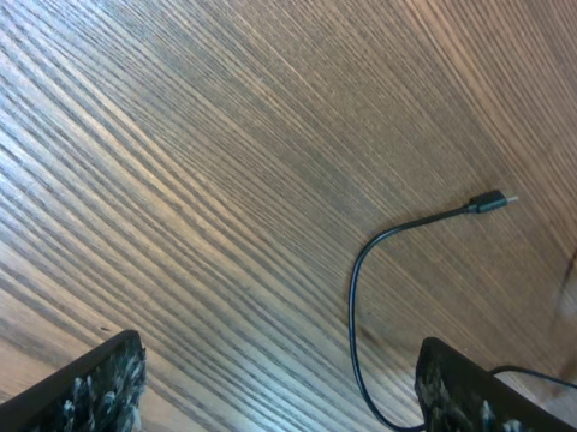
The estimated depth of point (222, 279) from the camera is 20.1 cm.
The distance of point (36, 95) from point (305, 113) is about 11.3 cm.
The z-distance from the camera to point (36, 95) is 15.5 cm.
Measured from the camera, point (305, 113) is 18.2 cm away.
